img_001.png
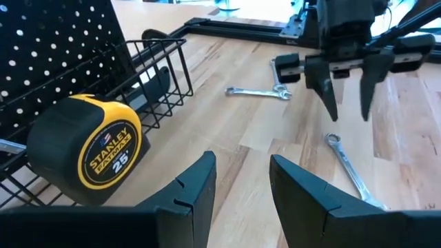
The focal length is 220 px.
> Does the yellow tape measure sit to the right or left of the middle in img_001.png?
Left.
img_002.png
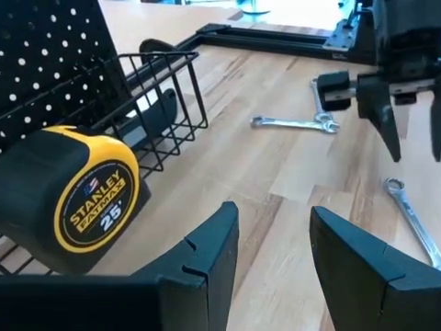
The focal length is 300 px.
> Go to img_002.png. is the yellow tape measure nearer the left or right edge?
Left.
